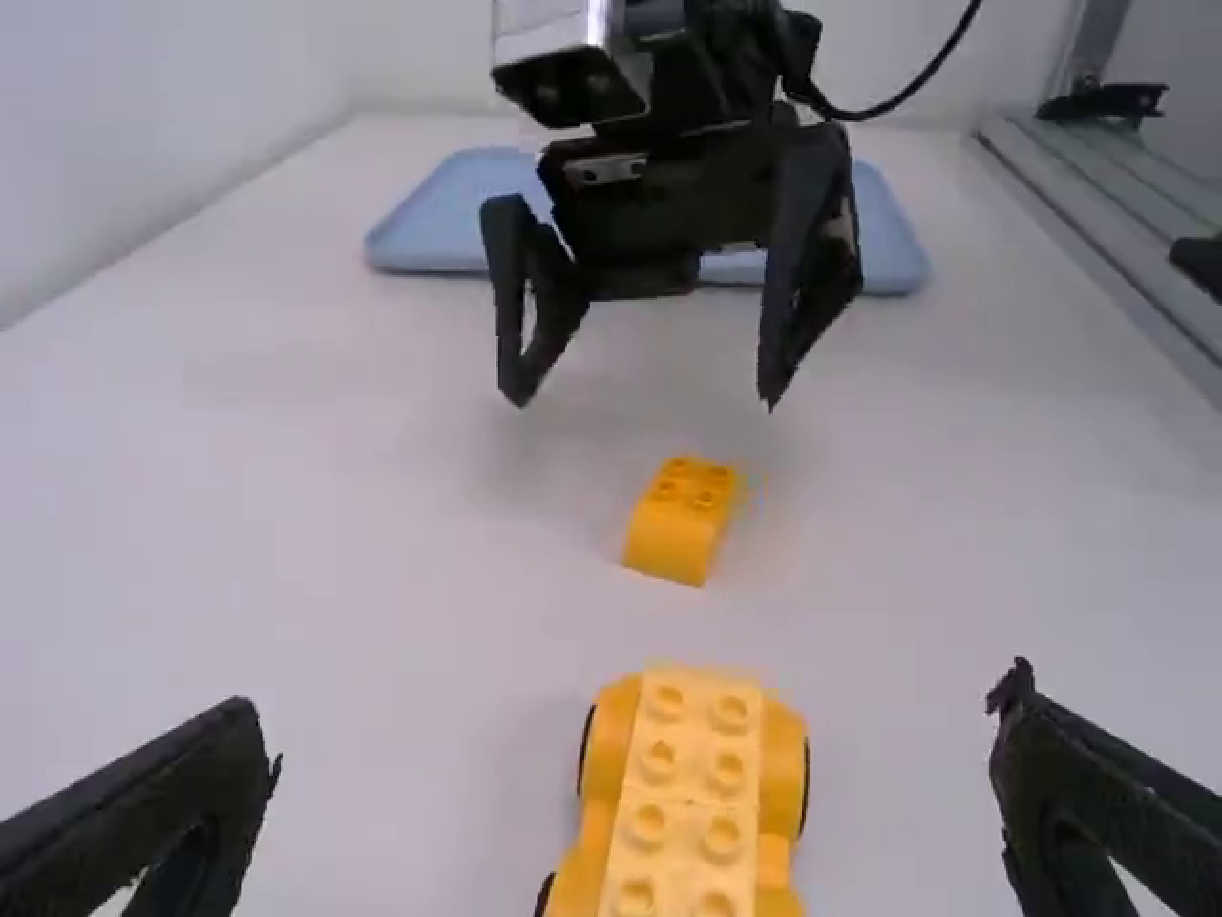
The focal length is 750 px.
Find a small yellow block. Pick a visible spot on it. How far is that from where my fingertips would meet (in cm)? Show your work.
Where the fingertips would meet: at (631, 736), depth ≈ 9.5 cm
Small yellow block: at (680, 516), depth ≈ 27.5 cm
Forward = object depth − fingertip depth = 27.5 − 9.5 = 18.0 cm
Right of the fingertips ≈ 1.9 cm
Down from the fingertips ≈ -1.6 cm
Total distance = √(forward² + right² + down²) = √(18.0² + 1.9² + (-1.6)²) = 18.2 cm
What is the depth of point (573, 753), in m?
0.221
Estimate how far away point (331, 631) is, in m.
0.257
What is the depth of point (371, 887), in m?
0.190
